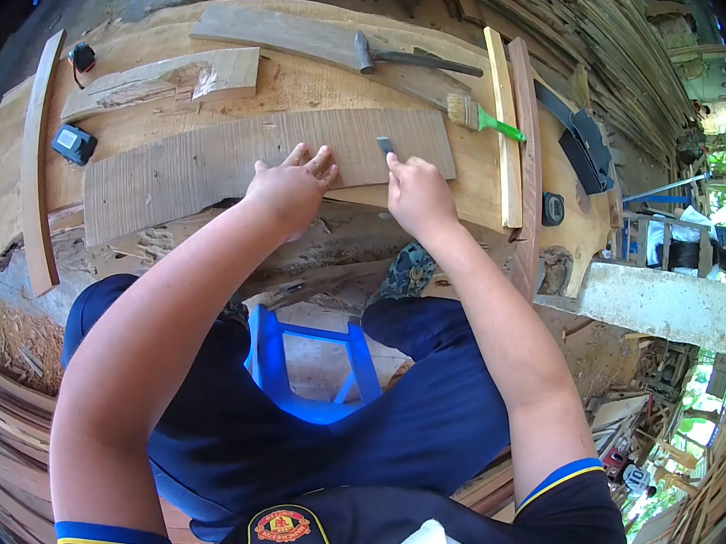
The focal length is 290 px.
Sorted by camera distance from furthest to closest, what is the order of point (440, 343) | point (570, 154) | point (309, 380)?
point (309, 380) → point (570, 154) → point (440, 343)

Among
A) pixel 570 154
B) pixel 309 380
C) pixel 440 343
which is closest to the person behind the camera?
pixel 440 343

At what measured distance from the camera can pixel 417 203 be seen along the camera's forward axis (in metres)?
0.335

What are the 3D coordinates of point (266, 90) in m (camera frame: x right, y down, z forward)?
(-0.148, -0.283, 0.366)

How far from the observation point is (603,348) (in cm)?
178.6

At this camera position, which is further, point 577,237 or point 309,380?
point 309,380

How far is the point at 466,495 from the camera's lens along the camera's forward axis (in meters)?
0.968

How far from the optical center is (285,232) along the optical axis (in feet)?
0.831

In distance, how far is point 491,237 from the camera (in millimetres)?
834

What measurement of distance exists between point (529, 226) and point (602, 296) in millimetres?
408

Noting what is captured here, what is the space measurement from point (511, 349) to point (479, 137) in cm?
42.2

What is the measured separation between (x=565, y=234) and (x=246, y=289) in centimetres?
79.6

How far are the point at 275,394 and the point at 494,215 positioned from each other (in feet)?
1.812

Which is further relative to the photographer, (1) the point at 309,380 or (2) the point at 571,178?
(1) the point at 309,380

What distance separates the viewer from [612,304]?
58.5 centimetres

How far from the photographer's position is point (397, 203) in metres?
0.358

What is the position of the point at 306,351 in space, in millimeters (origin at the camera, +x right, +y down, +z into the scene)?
(-185, 262, 919)

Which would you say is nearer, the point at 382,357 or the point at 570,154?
the point at 570,154

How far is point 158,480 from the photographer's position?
190 mm

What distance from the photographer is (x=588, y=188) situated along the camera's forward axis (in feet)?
2.007

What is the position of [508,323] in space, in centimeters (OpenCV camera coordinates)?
(15.9, 5.5, 28.4)

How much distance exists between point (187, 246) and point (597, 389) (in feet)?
9.786

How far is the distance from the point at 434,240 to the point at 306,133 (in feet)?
0.778
